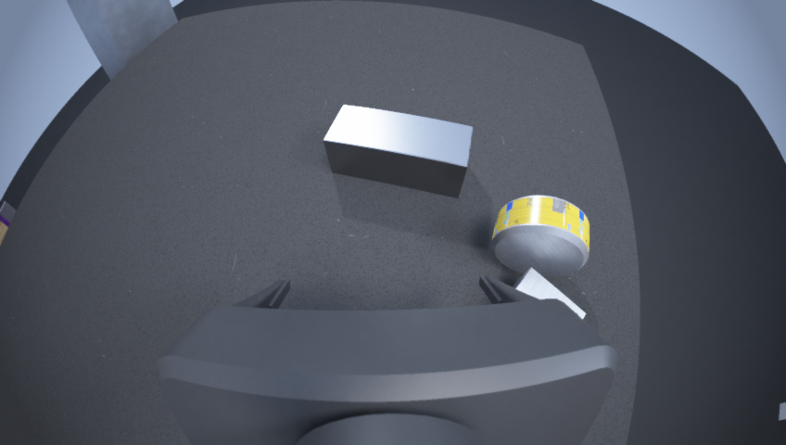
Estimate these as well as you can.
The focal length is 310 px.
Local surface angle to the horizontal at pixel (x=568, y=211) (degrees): 7
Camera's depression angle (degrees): 61
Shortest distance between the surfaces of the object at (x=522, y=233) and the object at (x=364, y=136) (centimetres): 4.8
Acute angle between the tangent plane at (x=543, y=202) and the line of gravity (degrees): 68
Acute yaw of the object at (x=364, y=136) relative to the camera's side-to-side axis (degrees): 15
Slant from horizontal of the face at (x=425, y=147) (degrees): 0
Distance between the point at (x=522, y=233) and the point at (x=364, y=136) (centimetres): 16.8
